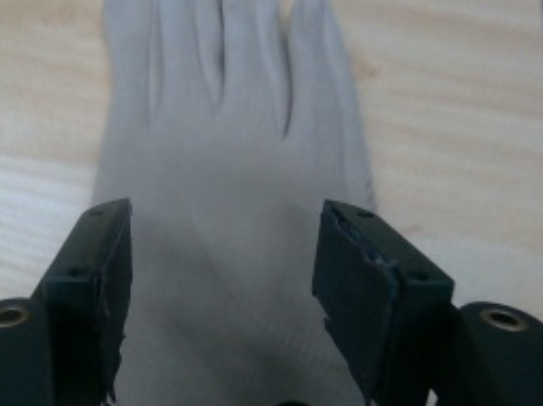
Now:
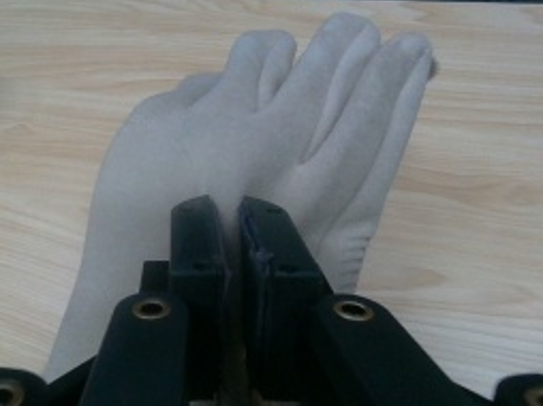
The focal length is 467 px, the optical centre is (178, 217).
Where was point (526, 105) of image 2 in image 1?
out of view
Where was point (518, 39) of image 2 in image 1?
out of view
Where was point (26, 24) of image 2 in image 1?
out of view
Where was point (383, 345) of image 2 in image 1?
on the gripper
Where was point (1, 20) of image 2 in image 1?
out of view
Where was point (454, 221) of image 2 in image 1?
out of view
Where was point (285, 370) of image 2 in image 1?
on the gripper
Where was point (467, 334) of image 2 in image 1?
out of view
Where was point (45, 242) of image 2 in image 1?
out of view
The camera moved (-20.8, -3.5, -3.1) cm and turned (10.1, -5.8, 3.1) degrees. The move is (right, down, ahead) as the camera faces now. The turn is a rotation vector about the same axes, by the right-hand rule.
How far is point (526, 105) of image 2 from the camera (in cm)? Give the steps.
Match in image 1: out of view, so can't triangulate
Estimated depth ~ 27.7 cm
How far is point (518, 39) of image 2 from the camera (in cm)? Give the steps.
Match in image 1: out of view, so can't triangulate
Estimated depth ~ 31.6 cm
